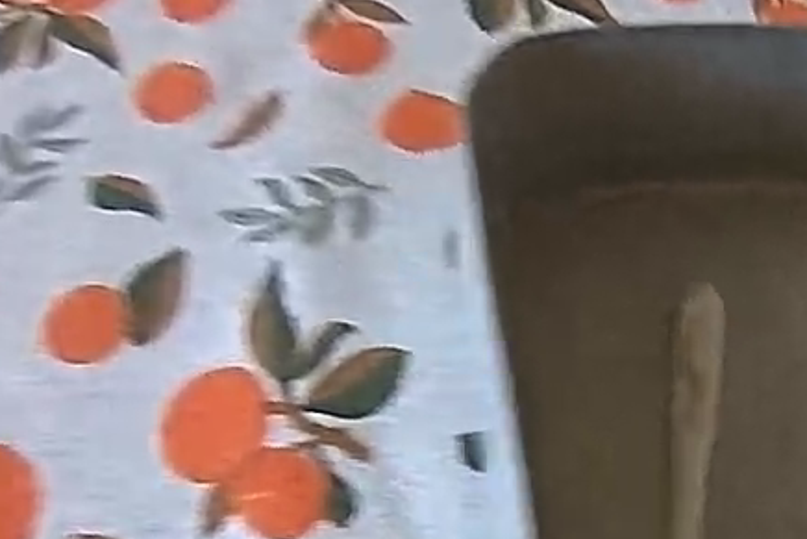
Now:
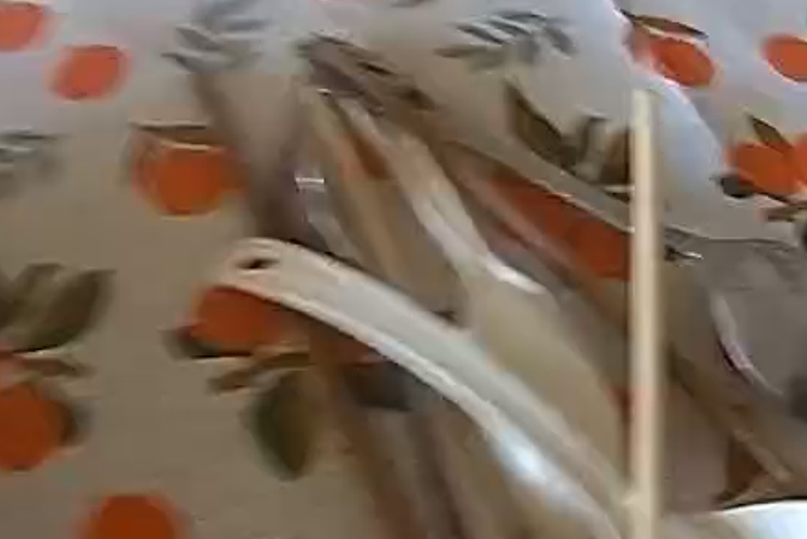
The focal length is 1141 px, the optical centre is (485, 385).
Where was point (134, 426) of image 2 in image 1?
out of view
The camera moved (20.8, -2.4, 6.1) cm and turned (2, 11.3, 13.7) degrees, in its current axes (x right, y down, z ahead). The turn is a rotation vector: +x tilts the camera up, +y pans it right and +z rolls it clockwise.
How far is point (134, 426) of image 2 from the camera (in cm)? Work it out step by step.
In image 1: out of view, so can't triangulate
Depth ≈ 22.7 cm
